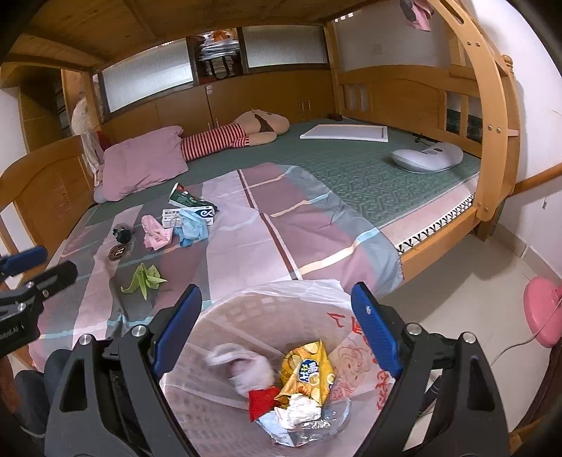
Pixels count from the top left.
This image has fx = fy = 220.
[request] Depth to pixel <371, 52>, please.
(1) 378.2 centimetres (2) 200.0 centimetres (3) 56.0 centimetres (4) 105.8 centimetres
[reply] 4
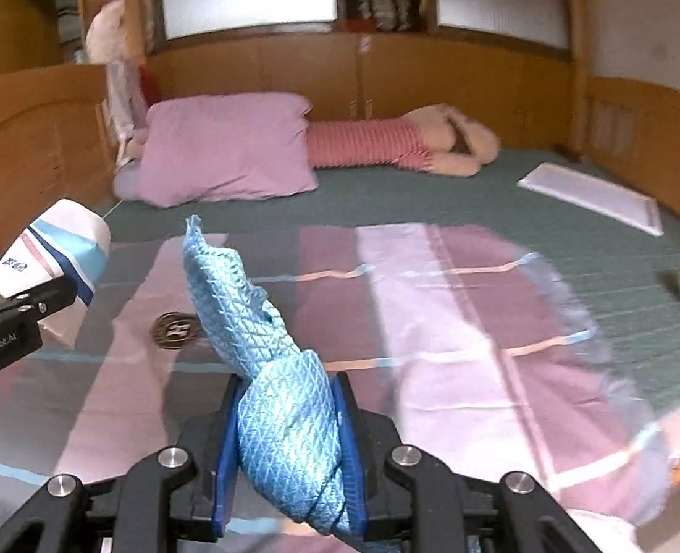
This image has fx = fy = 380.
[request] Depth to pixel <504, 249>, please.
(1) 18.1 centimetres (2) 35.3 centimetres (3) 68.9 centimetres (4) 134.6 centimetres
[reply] 3
